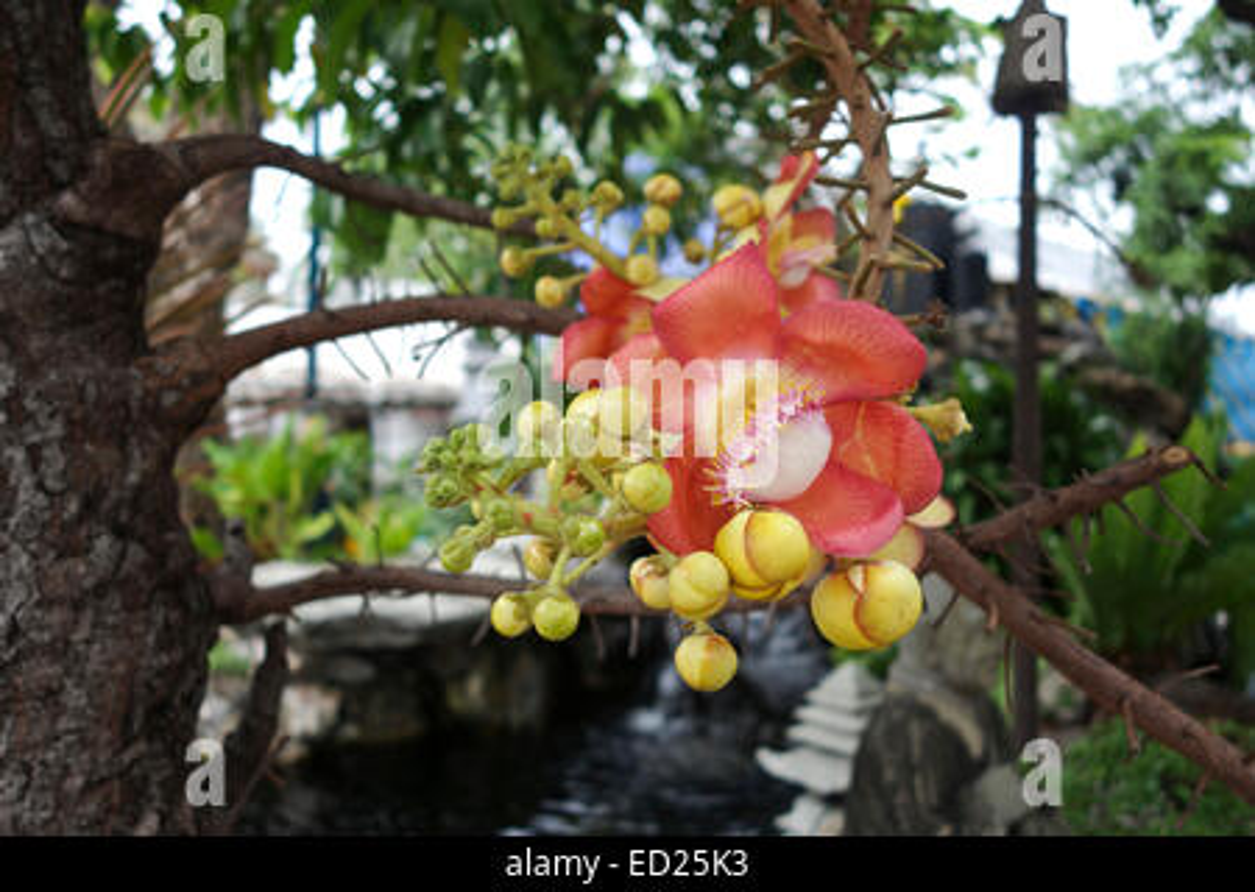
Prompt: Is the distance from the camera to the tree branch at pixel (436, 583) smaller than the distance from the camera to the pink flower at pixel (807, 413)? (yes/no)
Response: no

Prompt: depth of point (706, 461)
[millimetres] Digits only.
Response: 454

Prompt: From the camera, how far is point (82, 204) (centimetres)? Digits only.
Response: 64

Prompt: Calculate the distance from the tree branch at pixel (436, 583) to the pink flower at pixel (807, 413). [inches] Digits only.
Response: 11

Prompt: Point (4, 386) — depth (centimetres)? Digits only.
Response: 62

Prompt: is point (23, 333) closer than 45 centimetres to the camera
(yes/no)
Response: no

